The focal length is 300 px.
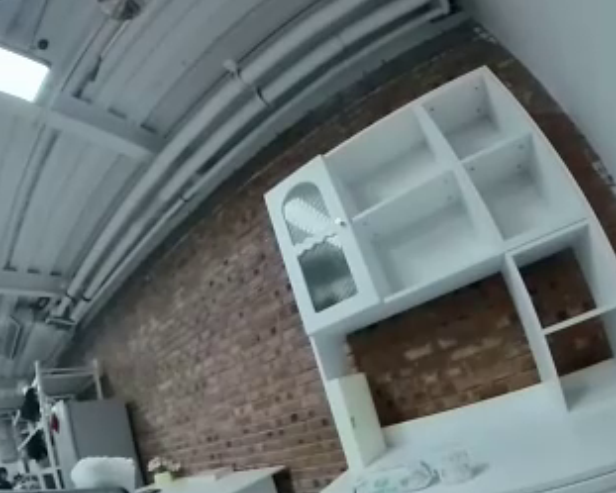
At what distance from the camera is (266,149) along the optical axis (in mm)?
1853

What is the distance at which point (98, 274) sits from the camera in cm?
217.5

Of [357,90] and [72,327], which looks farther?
[72,327]

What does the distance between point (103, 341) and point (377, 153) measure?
2761mm

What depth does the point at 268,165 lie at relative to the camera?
1.81 m

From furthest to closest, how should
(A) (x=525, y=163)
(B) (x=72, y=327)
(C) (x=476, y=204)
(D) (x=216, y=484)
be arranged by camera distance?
1. (B) (x=72, y=327)
2. (D) (x=216, y=484)
3. (A) (x=525, y=163)
4. (C) (x=476, y=204)

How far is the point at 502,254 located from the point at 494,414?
0.55 m

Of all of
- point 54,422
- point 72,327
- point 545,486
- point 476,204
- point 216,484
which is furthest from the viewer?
point 72,327

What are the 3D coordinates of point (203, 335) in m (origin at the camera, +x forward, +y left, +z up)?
(1.721, 0.650, -0.518)

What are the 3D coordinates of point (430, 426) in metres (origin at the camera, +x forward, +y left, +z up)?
(0.900, -0.459, -0.631)

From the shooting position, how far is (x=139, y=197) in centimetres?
176.8

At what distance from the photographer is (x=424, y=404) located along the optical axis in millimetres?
1002

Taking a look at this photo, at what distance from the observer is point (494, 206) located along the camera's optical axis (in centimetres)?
105.6

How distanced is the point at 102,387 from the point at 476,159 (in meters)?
3.24

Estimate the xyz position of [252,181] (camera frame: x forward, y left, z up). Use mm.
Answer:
(1836, 325, 393)

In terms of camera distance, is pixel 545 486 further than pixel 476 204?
No

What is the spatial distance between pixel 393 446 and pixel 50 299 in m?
3.36

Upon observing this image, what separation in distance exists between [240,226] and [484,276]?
4.277 feet

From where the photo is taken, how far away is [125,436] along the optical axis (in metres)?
1.80

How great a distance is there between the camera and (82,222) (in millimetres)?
2167

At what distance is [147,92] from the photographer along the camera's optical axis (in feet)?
5.50

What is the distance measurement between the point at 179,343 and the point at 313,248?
1.28 meters

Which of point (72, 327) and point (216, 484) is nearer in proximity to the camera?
point (216, 484)
